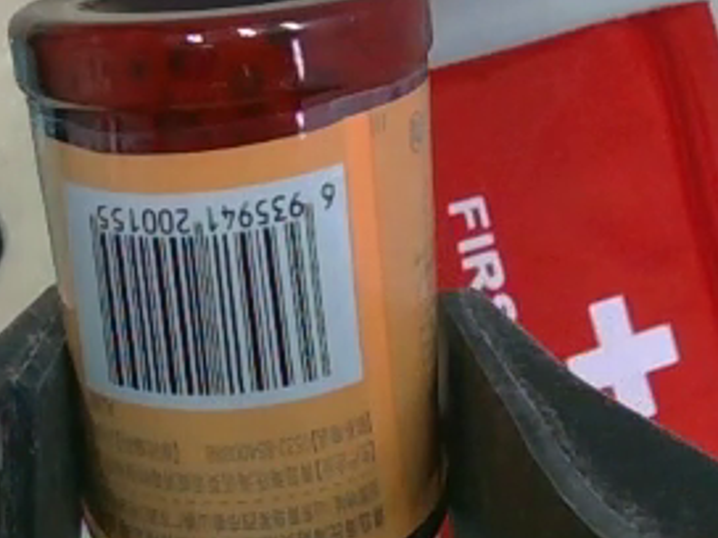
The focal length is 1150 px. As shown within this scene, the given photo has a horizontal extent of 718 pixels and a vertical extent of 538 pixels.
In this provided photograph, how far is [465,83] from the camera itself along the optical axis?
1.081 feet

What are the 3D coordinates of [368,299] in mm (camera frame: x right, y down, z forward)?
(1, 3, 114)

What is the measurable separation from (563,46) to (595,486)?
27.2cm

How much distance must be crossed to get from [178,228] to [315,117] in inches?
0.65

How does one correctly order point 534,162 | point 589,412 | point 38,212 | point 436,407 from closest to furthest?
point 589,412 → point 436,407 → point 38,212 → point 534,162

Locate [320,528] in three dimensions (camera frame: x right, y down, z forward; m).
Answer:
(-0.004, 0.027, 0.120)

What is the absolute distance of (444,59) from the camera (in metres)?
0.338

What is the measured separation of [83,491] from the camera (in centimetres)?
12.5

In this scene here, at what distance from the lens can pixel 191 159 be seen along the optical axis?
0.105m

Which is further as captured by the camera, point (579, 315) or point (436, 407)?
point (579, 315)

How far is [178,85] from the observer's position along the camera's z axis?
4.05 inches

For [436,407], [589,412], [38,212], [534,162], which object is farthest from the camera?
[534,162]

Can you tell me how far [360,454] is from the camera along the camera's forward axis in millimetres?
119

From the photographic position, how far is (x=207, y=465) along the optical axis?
0.382 feet

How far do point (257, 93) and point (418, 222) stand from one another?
0.025 m

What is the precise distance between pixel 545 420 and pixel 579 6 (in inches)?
10.94

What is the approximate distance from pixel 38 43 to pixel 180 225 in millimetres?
23

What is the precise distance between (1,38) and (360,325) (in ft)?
0.746

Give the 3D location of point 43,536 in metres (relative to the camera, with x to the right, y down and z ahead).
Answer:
(-0.029, 0.025, 0.106)

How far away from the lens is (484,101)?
33.0cm

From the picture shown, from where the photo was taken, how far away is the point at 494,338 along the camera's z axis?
123 mm

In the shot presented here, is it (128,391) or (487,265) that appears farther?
(487,265)
